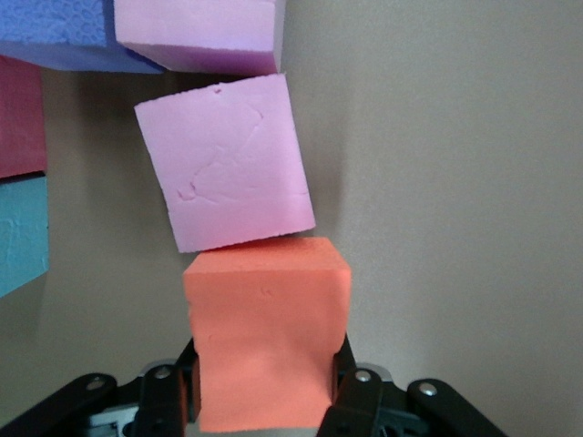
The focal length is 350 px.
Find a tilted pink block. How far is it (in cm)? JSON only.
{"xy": [228, 173], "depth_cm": 14.0}
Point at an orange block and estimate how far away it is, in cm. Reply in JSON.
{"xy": [267, 319], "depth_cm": 12.4}
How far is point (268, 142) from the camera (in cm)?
13.7
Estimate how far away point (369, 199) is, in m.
0.202
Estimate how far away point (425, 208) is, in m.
0.203
